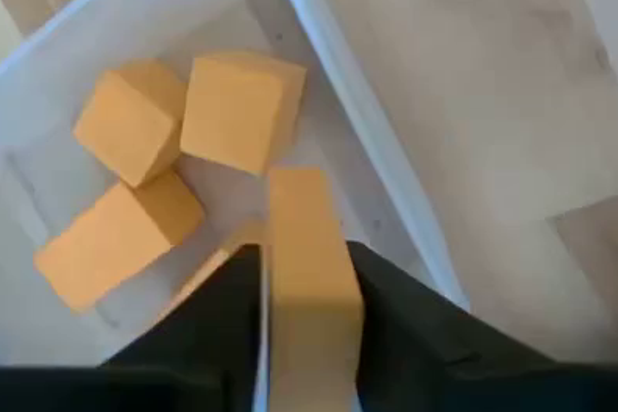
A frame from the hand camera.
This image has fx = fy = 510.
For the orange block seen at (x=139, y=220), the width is 2.8 centimeters.
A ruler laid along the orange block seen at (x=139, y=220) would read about 6.6 centimeters.
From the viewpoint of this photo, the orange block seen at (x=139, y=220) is 17.4 centimeters away.
